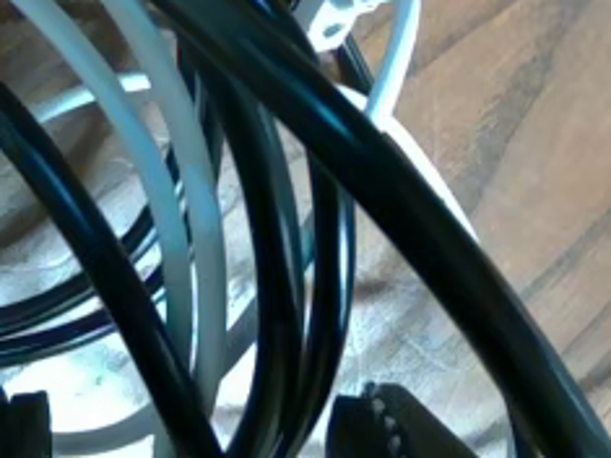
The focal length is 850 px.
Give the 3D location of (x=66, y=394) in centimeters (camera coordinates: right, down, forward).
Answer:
(-4.5, 3.1, 15.7)

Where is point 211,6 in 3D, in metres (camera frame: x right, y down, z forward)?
(-0.008, -0.019, 0.071)

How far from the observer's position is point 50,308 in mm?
143

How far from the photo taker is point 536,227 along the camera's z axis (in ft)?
0.68

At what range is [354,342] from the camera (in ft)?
0.62

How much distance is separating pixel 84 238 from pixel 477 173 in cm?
11.8

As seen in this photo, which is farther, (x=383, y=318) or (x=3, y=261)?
(x=383, y=318)

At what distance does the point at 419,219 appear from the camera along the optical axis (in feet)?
0.24

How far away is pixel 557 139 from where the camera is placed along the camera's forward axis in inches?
7.99

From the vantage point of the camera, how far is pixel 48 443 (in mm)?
101

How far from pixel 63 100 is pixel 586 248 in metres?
0.14

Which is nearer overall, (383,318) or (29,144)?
(29,144)

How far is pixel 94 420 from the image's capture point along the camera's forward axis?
0.530 feet

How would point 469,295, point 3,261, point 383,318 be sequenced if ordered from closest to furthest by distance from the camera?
point 469,295
point 3,261
point 383,318

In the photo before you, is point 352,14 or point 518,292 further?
point 518,292

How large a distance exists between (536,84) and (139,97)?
94mm

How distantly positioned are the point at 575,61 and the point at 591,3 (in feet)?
0.04

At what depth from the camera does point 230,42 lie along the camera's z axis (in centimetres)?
7.1

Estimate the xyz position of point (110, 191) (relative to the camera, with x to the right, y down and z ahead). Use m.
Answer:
(-0.036, -0.007, 0.151)

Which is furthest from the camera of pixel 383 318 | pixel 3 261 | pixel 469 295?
pixel 383 318

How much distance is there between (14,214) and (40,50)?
29 millimetres

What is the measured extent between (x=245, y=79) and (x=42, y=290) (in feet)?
0.30

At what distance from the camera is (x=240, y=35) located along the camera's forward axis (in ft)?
0.23
